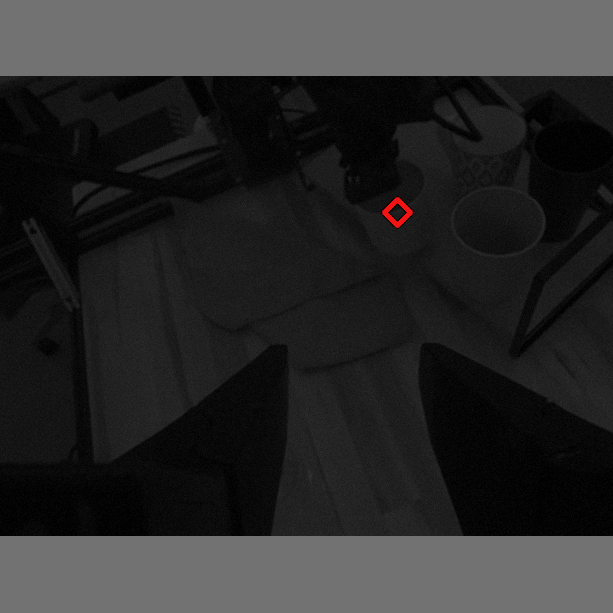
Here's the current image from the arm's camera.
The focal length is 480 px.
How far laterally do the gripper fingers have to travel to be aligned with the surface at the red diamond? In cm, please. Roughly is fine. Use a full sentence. Measured left/right from the fingertips, the surface at the red diamond sits 9 centimeters to the right.
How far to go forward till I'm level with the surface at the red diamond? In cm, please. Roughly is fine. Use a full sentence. Ignoring sideways offset, the surface at the red diamond is ahead of the fingertips along the approach axis by 42 centimeters.
